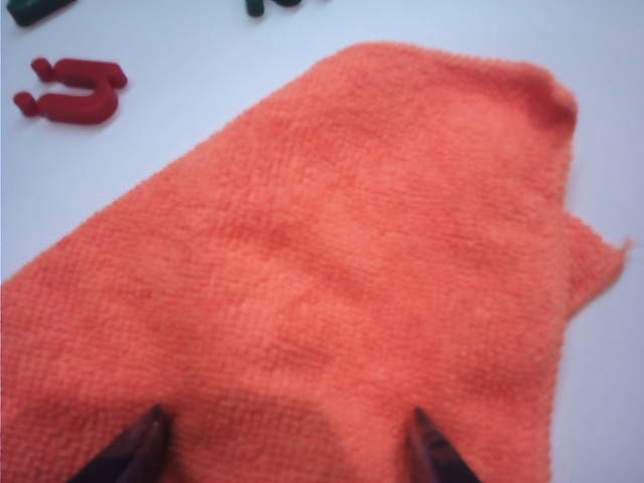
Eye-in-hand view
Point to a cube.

no cube in view

What distance is the red letter from the camera at? A rough figure will do. Write numbers in words.

fourteen centimetres

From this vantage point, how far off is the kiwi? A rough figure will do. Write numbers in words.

not visible

What's the as-the-crow-flies distance from the spot at <24, 95> to the spot at <167, 145>? A rough figure will do. Write numbers in words.

five centimetres

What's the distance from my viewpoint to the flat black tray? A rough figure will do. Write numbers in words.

no flat black tray in this image

